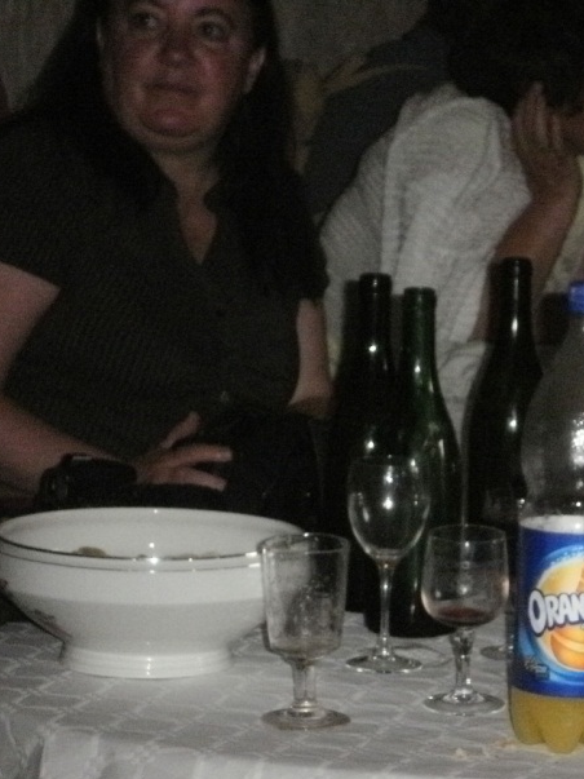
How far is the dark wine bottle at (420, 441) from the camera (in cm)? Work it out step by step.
Edge pixels: (435, 293), (422, 636)
True size ≈ 29.3 cm
Size in the image = √((435 − 422)² + (636 − 293)²) = 343 px
Focal length ≈ 3350 px
Depth = focal length × true size / size in the image = 3350 × 29.3 / 343 = 286.2 cm
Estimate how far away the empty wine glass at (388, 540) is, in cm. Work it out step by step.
Edge pixels: (388, 454), (388, 674)
True size ≈ 17.7 cm
Size in the image = 674 − 454 = 220 px
Depth = focal length × true size / size in the image = 3350 × 17.7 / 220 = 269.5 cm
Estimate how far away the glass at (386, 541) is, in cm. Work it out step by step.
Edge pixels: (388, 455), (388, 673)
True size ≈ 17.6 cm
Size in the image = 673 − 455 = 218 px
Depth = focal length × true size / size in the image = 3350 × 17.6 / 218 = 270.5 cm
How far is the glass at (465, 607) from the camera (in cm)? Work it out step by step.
Edge pixels: (466, 524), (458, 714)
True size ≈ 14.9 cm
Size in the image = √((466 − 458)² + (714 − 524)²) = 190 px
Depth = focal length × true size / size in the image = 3350 × 14.9 / 190 = 262.7 cm
